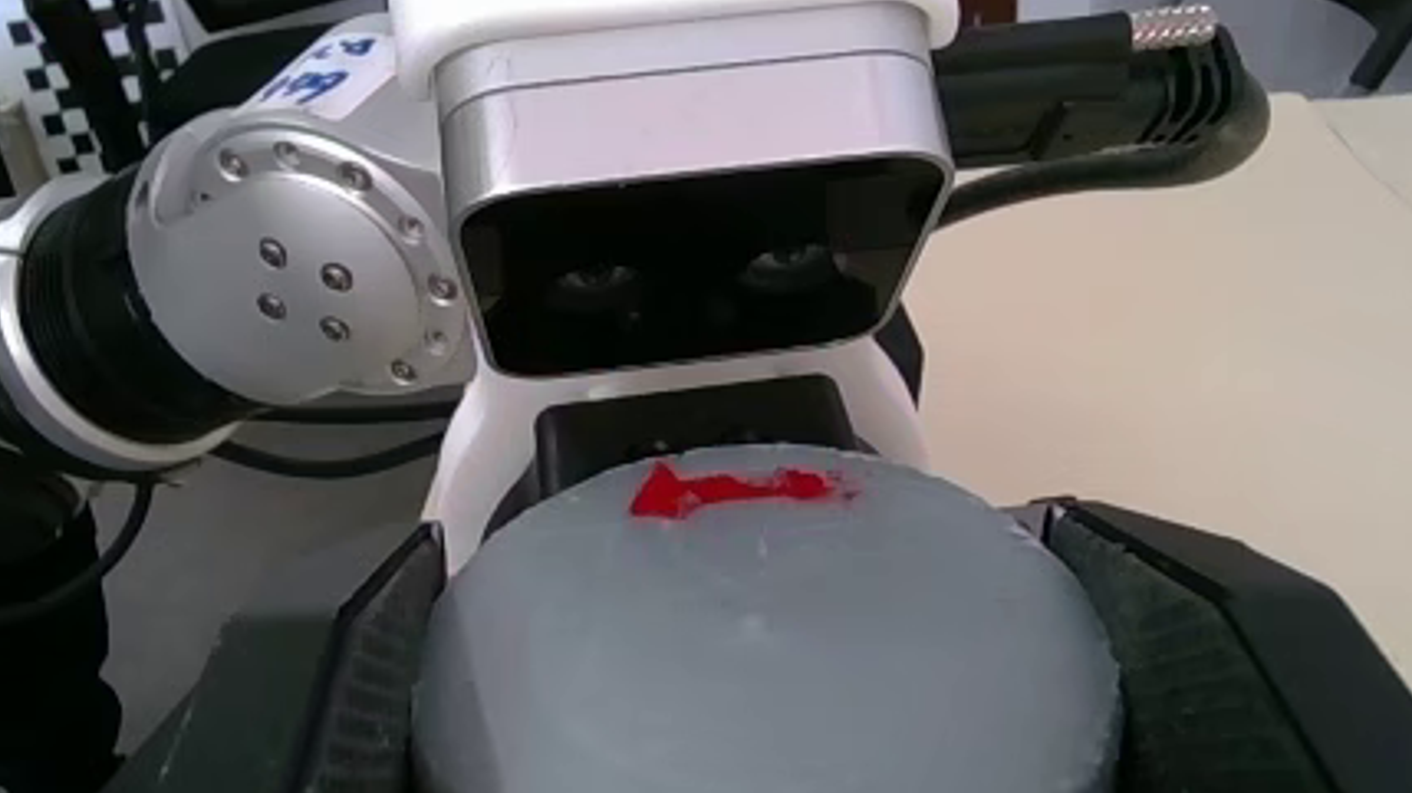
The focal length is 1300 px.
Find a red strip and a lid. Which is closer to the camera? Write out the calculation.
Red strip: pixel (673, 495), depth: about 10.2 cm
Lid: pixel (768, 725), depth: about 7.9 cm
Compare the depths: 7.9 < 10.2
Answer: lid
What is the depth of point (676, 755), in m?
0.078
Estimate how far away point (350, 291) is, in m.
0.223
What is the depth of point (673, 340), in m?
0.122
